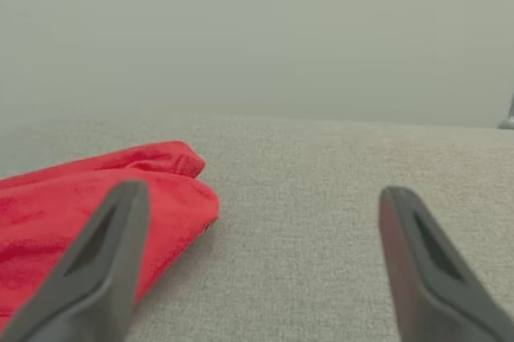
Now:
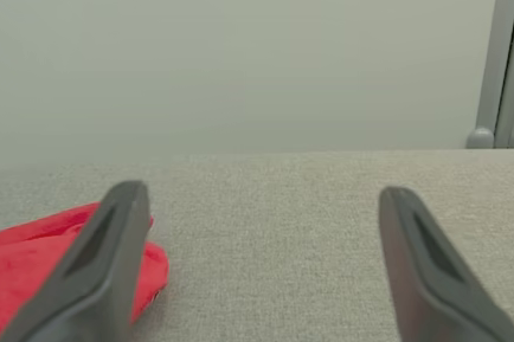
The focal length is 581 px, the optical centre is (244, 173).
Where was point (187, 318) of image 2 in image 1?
[233, 251]
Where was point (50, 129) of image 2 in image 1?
[94, 90]
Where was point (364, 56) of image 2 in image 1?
[404, 37]
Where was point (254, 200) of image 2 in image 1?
[295, 157]
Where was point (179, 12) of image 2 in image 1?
out of view
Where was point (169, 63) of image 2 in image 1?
[213, 33]
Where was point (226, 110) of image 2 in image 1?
[265, 83]
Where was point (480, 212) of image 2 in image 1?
[511, 181]
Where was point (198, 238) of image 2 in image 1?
[243, 186]
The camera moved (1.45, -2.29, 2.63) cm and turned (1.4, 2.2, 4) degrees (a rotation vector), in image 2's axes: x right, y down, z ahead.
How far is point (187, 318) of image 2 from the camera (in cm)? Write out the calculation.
Same point in image 1: (233, 251)
Lens distortion: small
With the camera's turn undone = (233, 251) rotated by (-1.4, -2.2, -4) degrees = (217, 267)
Shift in y = 267 - 318 = -51 px
Pixels from centre = 267 - 173 = 94 px
Depth = (focal length * move down - pixels from centre * move ahead) / shift = (581 * (-2.29) - 94 * 2.63) / (-51) = (-1330.49 - 247.22) / (-51) = -1577.71 / (-51) = 30.9 cm
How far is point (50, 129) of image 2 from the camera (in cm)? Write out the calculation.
Same point in image 1: (94, 90)
Lens distortion: small
With the camera's turn undone = (94, 90) rotated by (-1.4, -2.2, -4) degrees = (65, 115)
Shift in x = 65 - 50 = 15 px
Pixels from centre = 65 - 244 = -179 px
Depth = (focal length * move right - pixels from centre * move ahead) / shift = (581 * 1.45 - (-179) * 2.63) / 15 = (842.45 - (-470.77)) / 15 = 1313.22 / 15 = 87.5 cm
